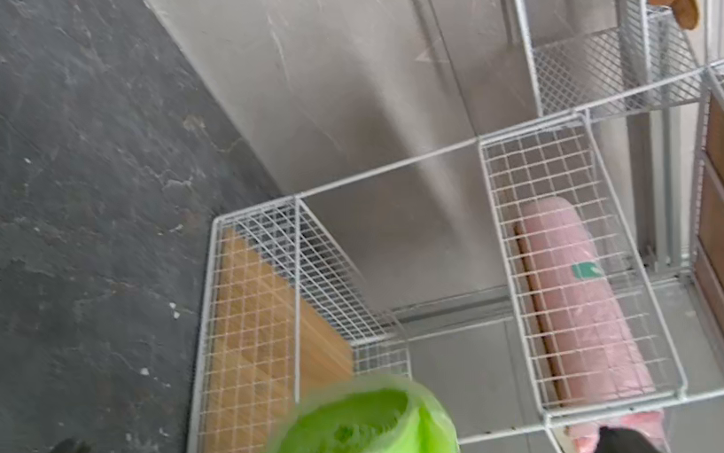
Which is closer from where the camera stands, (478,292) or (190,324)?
(190,324)

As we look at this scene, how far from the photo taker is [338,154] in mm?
680

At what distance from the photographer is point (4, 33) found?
33.6 centimetres

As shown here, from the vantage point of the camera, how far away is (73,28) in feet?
1.290

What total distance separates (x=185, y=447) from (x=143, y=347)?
7.4 cm

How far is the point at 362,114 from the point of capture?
0.636 metres

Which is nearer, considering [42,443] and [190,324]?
[42,443]

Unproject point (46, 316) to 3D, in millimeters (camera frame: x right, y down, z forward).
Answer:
(-173, 44, 332)

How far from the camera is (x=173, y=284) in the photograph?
45.2 cm

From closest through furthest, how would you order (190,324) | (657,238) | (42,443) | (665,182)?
(42,443), (190,324), (665,182), (657,238)

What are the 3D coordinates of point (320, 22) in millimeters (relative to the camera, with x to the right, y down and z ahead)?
(-40, -183, 544)

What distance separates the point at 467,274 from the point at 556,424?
536 millimetres

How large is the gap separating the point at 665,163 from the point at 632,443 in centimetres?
65.4

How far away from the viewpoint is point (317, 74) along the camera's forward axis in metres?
0.592

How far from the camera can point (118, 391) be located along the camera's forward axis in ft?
1.234

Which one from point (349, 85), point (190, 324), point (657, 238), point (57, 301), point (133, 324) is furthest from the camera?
point (657, 238)

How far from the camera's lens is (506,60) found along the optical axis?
0.594 meters

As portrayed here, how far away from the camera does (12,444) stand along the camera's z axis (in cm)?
30.0

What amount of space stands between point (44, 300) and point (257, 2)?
310 millimetres

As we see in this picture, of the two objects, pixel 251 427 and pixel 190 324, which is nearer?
pixel 251 427

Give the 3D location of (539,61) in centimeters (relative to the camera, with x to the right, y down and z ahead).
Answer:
(16.6, -14.7, 54.6)

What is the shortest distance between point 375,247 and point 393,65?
0.296 metres

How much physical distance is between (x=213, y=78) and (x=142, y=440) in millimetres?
329
